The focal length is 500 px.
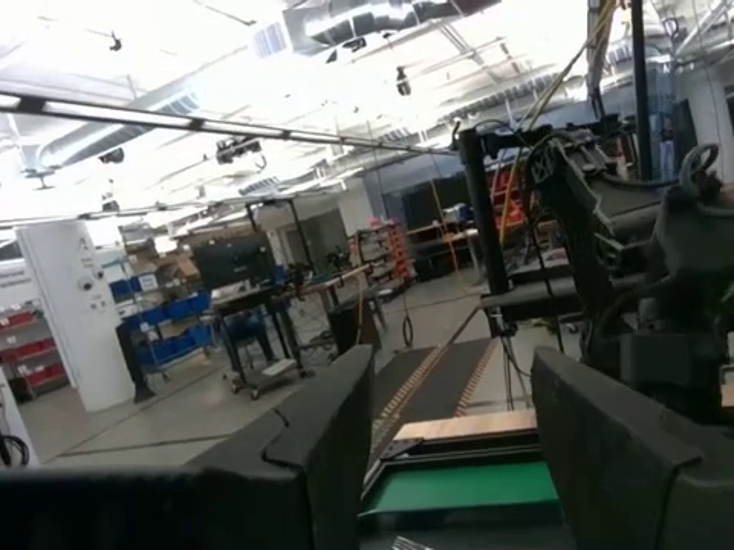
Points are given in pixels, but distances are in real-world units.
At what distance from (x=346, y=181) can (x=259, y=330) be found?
2.056 m

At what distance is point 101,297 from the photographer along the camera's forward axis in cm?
562.0

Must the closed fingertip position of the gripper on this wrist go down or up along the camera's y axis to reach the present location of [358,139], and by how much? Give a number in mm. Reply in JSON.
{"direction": "up", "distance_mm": 1547}

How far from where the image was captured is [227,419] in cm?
412.0

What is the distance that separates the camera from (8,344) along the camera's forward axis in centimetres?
558.3

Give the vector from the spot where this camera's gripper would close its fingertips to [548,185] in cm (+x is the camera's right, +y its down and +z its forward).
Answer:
(18.7, -12.2, 44.0)

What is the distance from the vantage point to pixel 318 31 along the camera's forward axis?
383.8 centimetres

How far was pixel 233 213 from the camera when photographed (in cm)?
586.7

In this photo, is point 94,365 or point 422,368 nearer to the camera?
point 422,368

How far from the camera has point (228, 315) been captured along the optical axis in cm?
467.5

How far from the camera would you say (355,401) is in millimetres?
85

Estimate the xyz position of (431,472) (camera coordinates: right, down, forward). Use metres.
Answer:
(0.100, 0.302, 0.744)

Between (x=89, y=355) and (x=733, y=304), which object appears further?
(x=89, y=355)

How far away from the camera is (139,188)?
575.2 centimetres

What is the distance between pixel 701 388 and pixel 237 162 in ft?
19.637

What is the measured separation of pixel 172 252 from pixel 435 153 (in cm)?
322.2

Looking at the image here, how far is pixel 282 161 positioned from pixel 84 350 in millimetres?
2953

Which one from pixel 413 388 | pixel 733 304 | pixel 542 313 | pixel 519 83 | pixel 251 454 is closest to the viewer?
pixel 251 454

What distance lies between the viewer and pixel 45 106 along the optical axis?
2814 mm

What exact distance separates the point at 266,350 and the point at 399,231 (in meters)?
1.991

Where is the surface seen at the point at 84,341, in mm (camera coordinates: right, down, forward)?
(-2983, 708, 5481)

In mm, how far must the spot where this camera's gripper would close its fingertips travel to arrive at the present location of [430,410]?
2994

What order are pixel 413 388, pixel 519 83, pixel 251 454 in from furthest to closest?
pixel 519 83, pixel 413 388, pixel 251 454

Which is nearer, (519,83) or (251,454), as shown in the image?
(251,454)

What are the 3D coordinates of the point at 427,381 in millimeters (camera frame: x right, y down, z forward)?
(428, 746, 3450)

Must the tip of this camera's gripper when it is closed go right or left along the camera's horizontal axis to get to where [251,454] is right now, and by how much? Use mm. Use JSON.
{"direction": "left", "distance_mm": 33}

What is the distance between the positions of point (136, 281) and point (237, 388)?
6.296 feet
